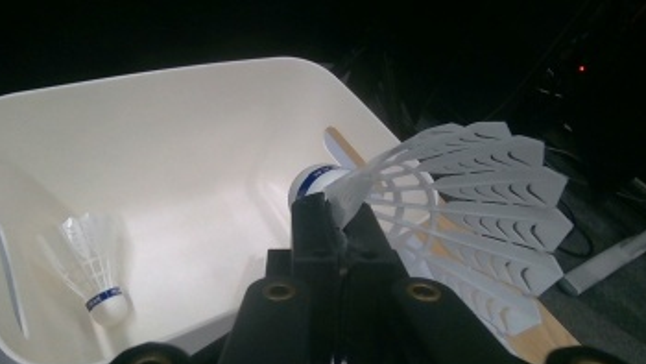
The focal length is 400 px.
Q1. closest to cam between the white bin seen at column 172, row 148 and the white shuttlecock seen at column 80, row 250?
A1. the white shuttlecock

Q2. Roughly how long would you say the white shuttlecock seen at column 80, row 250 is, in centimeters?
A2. 7.7 centimeters

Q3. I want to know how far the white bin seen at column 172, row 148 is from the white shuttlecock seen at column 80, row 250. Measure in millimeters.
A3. 109 millimeters

